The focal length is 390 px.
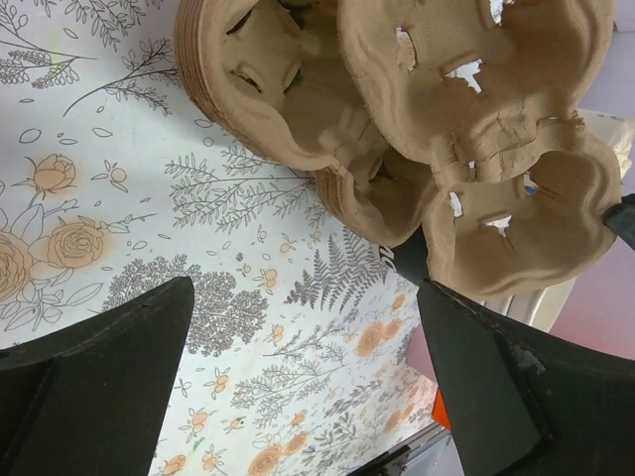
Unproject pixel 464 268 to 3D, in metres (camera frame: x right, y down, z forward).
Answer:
(0.100, 0.017, 0.251)

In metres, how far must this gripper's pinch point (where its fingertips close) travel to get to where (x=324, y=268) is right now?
0.20

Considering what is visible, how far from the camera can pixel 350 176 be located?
22.9 cm

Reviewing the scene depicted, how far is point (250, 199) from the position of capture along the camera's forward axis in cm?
27.1

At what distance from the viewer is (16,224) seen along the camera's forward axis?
0.611 feet

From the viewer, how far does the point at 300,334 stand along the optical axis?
36.2 cm

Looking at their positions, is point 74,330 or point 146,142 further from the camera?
point 146,142

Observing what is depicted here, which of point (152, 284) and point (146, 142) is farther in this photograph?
point (152, 284)

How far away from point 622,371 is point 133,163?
0.718 ft

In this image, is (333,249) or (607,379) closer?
(607,379)

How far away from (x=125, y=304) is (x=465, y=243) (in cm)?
21.4

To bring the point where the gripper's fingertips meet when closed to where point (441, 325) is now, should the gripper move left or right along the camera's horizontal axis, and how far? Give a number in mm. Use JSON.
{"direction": "right", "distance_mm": 44}

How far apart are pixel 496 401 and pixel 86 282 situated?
213 mm

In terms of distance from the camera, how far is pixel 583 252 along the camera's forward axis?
0.727 ft

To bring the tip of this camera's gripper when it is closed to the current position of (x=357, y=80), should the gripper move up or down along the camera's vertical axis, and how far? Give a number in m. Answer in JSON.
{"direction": "up", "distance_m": 0.089}

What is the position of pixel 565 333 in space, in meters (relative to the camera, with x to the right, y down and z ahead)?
(0.441, 0.159, 0.664)

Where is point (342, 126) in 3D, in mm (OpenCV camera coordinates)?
(18, -63, 212)

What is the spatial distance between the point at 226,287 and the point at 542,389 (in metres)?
0.24

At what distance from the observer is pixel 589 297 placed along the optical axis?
25.17 inches

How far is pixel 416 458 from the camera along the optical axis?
2.399ft

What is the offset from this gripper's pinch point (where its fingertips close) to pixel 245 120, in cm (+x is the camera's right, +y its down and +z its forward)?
(-2.7, -7.2, 2.3)

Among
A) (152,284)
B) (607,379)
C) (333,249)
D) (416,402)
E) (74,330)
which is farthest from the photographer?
(416,402)

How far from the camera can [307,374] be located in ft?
1.29

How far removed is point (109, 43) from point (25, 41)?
0.03 metres

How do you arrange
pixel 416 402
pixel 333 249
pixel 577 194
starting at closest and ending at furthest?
pixel 577 194 < pixel 333 249 < pixel 416 402

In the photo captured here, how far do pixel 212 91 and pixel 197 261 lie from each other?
0.13 metres

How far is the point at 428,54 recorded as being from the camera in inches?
7.75
